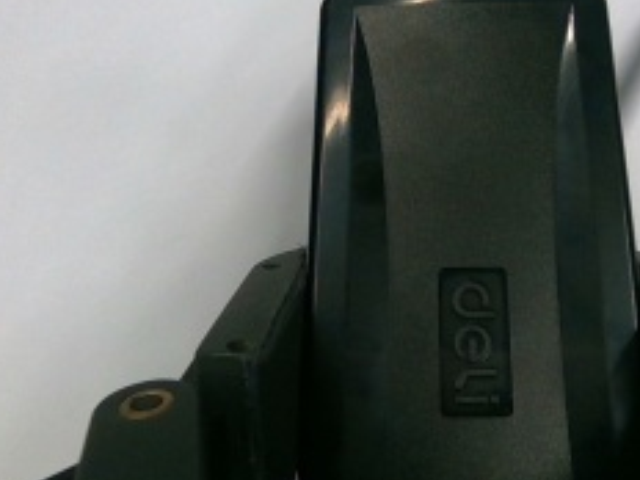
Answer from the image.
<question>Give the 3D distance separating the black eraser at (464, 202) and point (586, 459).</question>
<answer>Roughly 3.7 cm.</answer>
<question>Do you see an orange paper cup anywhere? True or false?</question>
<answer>False.</answer>
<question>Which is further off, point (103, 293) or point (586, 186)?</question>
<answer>Point (103, 293).</answer>
